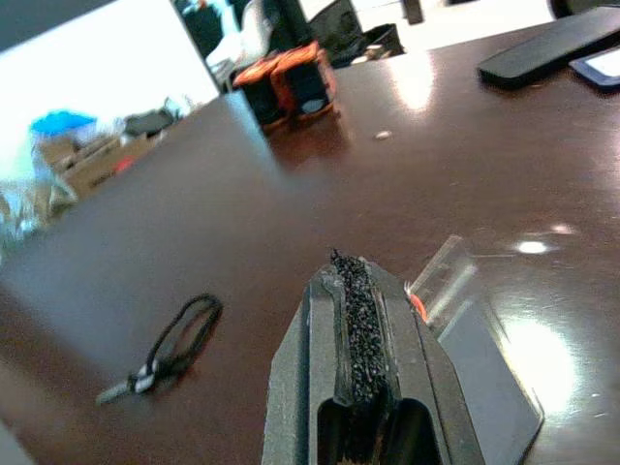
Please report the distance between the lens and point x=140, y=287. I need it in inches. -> 16 in.
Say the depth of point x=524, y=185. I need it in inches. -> 11 in.
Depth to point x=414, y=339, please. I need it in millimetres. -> 80 mm.
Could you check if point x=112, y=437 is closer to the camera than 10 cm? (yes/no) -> No.
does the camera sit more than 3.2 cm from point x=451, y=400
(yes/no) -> Yes.
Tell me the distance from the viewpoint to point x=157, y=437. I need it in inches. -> 10 in.
